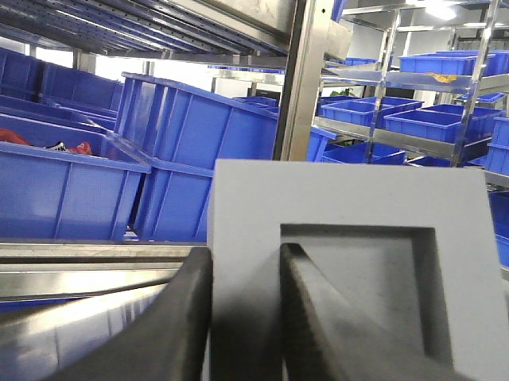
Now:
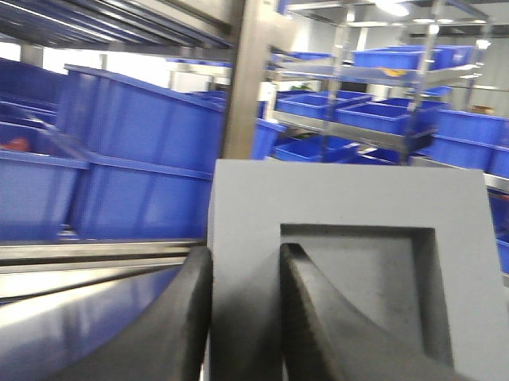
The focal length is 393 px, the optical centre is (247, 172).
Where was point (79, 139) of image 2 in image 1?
[139, 144]
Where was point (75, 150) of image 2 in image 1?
[137, 155]
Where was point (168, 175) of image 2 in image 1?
hidden
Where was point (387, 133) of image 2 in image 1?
[437, 141]
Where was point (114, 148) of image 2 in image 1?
[174, 154]
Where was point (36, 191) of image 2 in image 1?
[104, 194]
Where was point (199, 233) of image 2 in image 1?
hidden
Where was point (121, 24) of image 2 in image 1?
[174, 33]
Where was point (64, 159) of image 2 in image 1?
[128, 164]
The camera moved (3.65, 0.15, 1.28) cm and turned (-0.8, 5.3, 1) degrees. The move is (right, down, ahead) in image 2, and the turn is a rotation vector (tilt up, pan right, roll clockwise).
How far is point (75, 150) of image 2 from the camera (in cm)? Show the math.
In image 1: (137, 155)
Lens distortion: small
With the camera's turn undone = (137, 155) rotated by (0.8, -5.3, -1) degrees = (96, 151)
Shift in x = 96 - 75 = 21 px
Pixels from centre = 96 - 247 = -151 px
Depth = (focal length * move right - pixels from centre * move ahead) / shift = (393 * 3.65 - (-151) * 1.28) / 21 = (1434.45 - (-193.28)) / 21 = 1627.73 / 21 = 77.5 cm
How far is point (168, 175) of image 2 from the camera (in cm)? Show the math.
In image 1: hidden, so can't triangulate
Estimated depth ~ 85.1 cm
